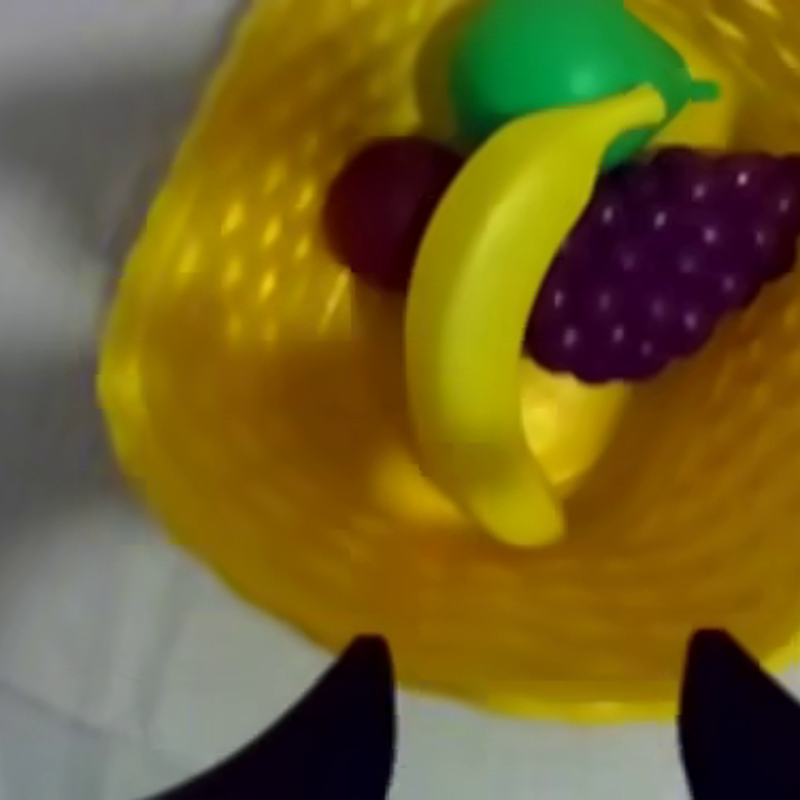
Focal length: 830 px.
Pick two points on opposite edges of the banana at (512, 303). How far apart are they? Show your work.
Actual size ≈ 11.7 cm
Edge pixels: (463, 506), (559, 109)
Size in pixels = √((559 - 463)² + (506 - 109)²) = 408 px
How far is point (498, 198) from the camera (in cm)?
21.0
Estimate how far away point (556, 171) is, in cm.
21.4
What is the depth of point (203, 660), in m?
0.290
